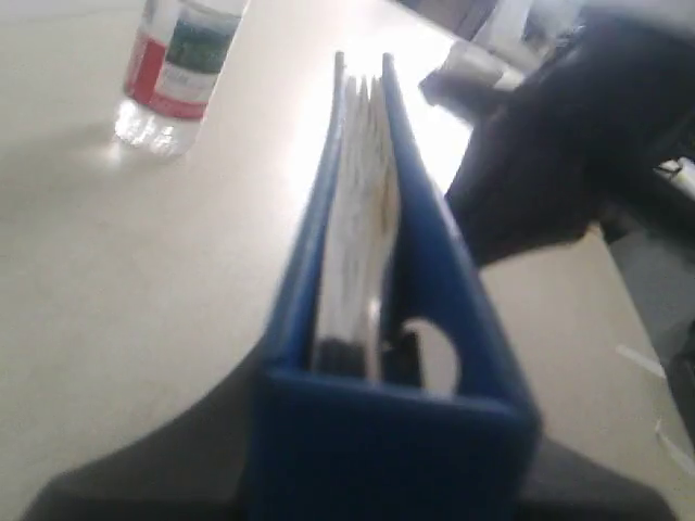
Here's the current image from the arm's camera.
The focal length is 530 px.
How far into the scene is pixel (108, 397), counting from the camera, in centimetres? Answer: About 24.9 centimetres
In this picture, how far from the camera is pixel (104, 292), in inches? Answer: About 11.5 inches
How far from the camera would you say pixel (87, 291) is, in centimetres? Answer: About 28.8 centimetres
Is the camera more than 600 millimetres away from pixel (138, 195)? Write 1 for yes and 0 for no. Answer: 0
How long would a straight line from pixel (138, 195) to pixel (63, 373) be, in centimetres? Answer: About 14.8 centimetres
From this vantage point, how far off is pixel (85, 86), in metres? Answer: About 0.435 metres
